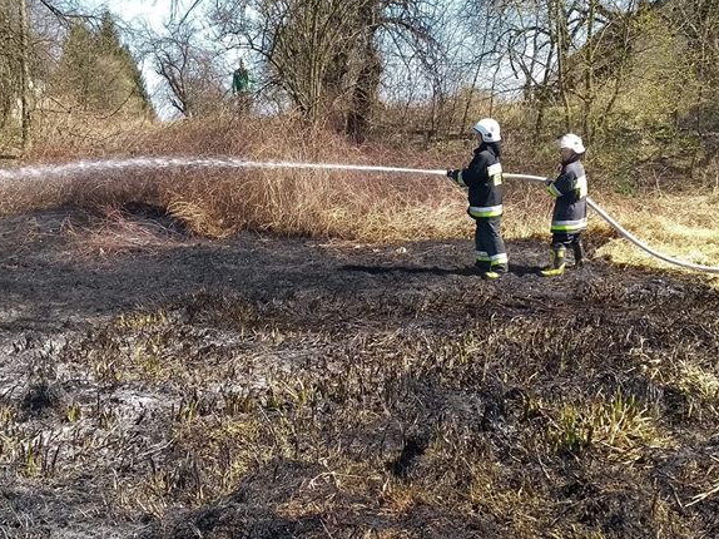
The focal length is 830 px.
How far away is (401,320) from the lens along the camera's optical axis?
627 cm

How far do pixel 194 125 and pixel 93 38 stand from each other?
9.71 metres

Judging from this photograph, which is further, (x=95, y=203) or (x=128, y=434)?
(x=95, y=203)

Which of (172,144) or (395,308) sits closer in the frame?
(395,308)

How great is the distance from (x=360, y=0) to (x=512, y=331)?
30.5 ft

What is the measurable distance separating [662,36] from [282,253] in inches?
358

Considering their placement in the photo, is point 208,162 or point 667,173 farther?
point 667,173

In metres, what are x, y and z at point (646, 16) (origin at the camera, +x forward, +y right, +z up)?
(14.62, 4.93, 4.32)

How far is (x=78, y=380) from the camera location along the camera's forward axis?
5.04 meters

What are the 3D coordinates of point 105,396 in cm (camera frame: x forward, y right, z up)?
(479, -148, -74)

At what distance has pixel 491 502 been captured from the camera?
11.6 ft

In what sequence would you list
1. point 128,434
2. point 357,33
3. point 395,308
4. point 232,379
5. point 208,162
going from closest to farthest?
point 128,434, point 232,379, point 395,308, point 208,162, point 357,33

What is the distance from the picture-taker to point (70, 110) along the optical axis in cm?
1574

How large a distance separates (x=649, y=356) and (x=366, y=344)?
1825mm

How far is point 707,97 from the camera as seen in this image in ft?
48.5

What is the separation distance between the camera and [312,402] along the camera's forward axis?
15.4ft

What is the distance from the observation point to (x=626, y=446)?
13.2 ft

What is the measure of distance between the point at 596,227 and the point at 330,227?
3.12m

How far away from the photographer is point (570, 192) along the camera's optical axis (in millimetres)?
7448

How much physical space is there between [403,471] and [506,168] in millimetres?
10442

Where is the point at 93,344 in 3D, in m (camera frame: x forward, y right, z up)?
(5.74, -1.85, -0.52)

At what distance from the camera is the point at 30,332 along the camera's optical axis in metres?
6.01

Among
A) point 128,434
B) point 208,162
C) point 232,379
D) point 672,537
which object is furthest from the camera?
point 208,162
